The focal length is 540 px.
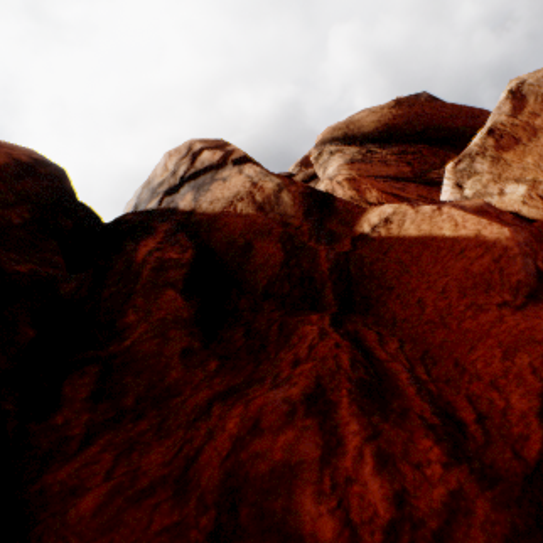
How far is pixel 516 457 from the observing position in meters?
3.02

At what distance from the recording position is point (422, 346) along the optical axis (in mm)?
4301

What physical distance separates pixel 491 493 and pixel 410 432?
0.60 m

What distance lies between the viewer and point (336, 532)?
272cm

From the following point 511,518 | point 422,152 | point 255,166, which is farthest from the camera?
point 422,152

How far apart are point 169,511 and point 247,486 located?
42 cm

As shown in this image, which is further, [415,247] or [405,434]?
[415,247]

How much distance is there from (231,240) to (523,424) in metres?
4.03

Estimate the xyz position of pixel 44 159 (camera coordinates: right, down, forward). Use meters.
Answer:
(-2.59, -1.30, 7.04)

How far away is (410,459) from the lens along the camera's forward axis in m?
3.05

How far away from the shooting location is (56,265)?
5.72 meters

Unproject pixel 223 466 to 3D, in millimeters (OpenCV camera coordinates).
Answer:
(-255, 1119, 3122)

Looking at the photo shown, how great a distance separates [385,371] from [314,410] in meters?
0.71

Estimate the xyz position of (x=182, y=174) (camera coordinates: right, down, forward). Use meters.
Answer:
(-1.20, -1.39, 8.25)

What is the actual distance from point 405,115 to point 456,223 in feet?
40.0

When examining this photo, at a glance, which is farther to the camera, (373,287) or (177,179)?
(177,179)

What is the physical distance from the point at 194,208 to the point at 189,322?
8.46 ft

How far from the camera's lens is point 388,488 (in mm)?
2904

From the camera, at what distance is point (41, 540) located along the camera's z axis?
2.84m

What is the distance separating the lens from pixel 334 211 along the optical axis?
666 cm

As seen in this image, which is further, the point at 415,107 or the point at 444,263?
the point at 415,107

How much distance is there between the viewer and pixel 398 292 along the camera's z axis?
4.96m

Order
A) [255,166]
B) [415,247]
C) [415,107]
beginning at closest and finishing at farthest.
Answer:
[415,247] → [255,166] → [415,107]
